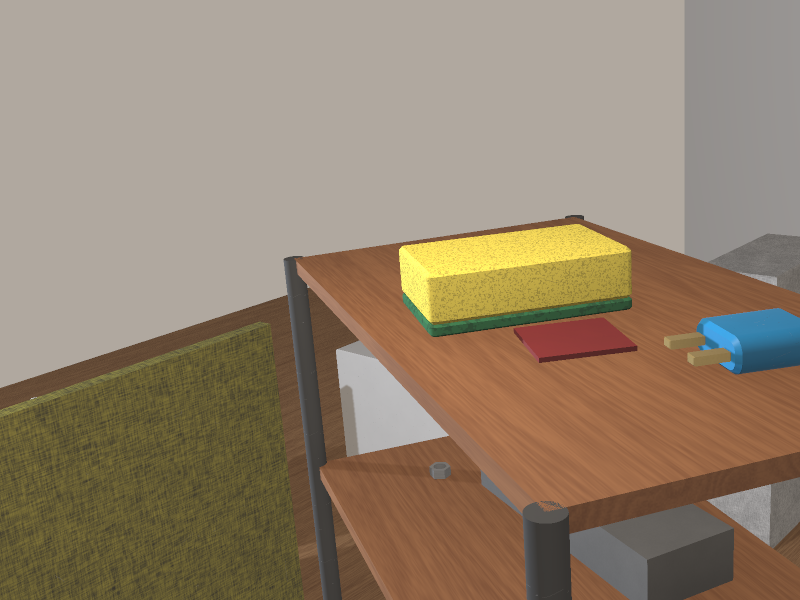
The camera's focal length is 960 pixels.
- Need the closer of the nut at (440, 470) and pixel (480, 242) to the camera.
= pixel (480, 242)
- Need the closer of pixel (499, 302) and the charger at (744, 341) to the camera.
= charger at (744, 341)
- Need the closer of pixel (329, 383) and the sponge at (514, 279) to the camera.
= sponge at (514, 279)
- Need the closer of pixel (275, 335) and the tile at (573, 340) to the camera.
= tile at (573, 340)
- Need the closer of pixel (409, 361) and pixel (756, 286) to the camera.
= pixel (409, 361)
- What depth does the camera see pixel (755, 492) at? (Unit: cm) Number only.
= 290.3
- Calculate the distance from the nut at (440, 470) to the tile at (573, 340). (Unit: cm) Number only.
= 24.4
